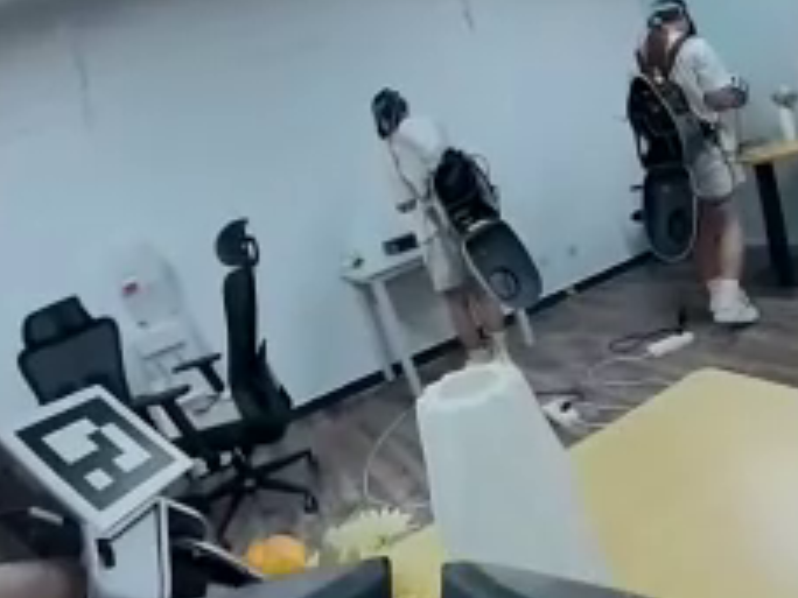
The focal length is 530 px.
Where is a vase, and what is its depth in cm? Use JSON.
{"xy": [491, 470], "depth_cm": 19.3}
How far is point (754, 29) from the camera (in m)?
2.98
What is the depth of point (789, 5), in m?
2.70
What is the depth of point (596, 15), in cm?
380.5
